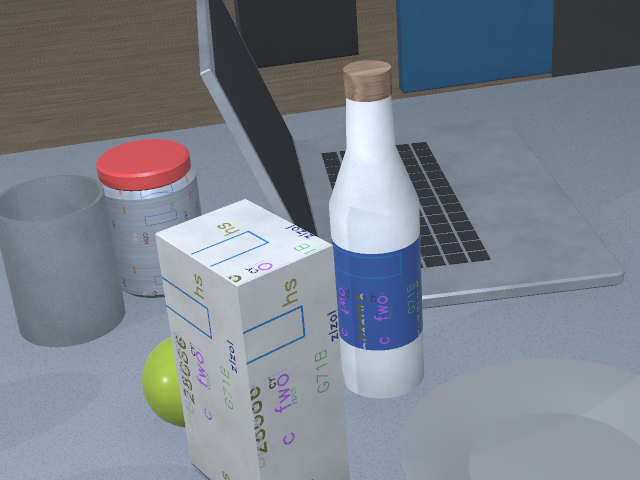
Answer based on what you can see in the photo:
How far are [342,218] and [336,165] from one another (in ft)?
1.294

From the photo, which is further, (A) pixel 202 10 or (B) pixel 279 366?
(A) pixel 202 10

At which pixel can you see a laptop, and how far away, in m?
[453, 170], 1.052 m

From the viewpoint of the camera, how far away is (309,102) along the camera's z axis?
325.9 centimetres

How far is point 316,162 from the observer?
1093 millimetres

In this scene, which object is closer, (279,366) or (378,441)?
(279,366)

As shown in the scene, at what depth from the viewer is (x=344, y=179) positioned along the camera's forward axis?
69.0 centimetres

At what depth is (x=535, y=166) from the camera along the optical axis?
1.047 m

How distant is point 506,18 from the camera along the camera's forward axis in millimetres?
3230

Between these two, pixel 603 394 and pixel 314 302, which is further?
pixel 603 394

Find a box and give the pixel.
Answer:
[256, 346]

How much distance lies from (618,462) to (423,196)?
15.47 inches

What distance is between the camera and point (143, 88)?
3485 millimetres

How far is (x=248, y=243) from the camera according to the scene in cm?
59.4

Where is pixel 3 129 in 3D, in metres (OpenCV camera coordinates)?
(-0.960, -0.335, 3.236)

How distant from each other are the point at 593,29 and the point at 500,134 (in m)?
1.704

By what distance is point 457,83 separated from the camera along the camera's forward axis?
329.1cm

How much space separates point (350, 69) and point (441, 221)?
0.314 meters

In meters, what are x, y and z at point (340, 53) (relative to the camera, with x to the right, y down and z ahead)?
(0.070, -0.633, 3.621)
